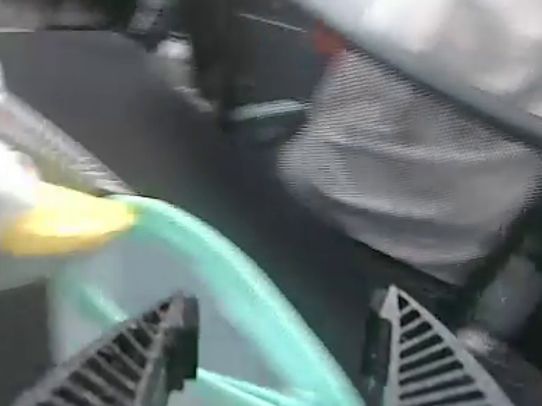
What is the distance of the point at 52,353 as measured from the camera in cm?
37.5

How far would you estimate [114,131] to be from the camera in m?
0.553

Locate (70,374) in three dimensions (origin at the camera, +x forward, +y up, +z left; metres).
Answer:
(0.100, -0.027, 0.032)

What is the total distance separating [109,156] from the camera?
0.524 metres

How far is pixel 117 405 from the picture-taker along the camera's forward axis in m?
0.096

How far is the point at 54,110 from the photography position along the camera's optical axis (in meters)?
0.544

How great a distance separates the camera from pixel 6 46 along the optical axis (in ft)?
1.938

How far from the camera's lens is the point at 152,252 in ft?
0.822

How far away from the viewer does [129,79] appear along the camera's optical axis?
619 mm

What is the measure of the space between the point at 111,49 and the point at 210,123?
0.440ft

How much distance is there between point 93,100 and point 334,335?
30.4cm

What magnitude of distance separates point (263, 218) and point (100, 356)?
0.429 meters

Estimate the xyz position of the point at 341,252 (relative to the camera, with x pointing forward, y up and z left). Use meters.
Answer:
(0.537, -0.042, -0.060)

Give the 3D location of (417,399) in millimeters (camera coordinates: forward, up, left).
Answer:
(95, -30, -22)

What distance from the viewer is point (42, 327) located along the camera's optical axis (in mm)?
387
